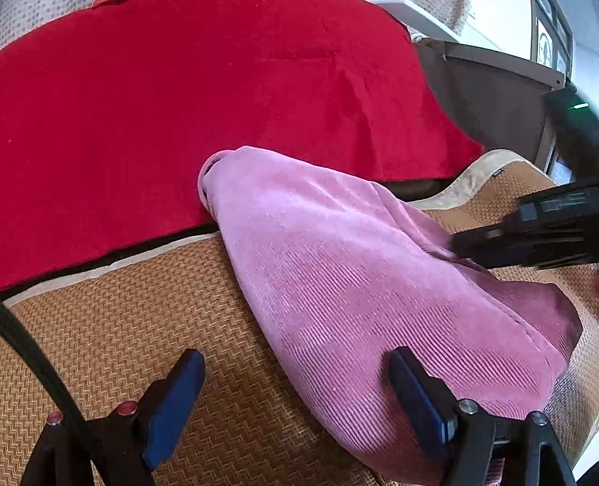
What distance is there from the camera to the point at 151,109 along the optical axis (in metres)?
0.343

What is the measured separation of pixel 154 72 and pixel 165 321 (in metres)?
0.391

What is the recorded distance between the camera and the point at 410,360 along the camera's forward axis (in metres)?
0.100

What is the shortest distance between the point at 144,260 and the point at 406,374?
0.293 metres

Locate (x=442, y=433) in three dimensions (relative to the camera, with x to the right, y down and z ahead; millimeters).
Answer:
(44, 56, 60)

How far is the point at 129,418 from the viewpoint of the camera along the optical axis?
6.0 cm

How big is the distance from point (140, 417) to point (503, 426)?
11.7cm

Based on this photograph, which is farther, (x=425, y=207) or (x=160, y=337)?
(x=425, y=207)

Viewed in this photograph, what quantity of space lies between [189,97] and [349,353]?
0.419 meters

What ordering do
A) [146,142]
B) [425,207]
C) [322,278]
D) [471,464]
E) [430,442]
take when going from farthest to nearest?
[425,207]
[146,142]
[322,278]
[430,442]
[471,464]

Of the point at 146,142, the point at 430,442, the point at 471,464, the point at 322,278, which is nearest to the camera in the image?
the point at 471,464

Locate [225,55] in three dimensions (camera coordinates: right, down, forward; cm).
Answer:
(-12.2, -32.6, 38.0)

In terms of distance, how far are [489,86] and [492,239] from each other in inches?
32.98

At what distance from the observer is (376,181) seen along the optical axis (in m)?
0.463

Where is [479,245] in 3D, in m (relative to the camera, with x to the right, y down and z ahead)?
(0.134, -0.002, 0.174)

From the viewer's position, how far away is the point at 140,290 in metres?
0.242

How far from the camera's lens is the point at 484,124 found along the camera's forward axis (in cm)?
68.8

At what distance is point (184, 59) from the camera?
0.357m

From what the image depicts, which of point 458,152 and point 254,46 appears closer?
point 254,46

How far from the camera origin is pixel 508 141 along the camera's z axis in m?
0.635

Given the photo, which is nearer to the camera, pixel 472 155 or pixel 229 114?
pixel 229 114

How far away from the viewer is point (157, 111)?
34.7cm

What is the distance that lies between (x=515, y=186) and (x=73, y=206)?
2.612 feet
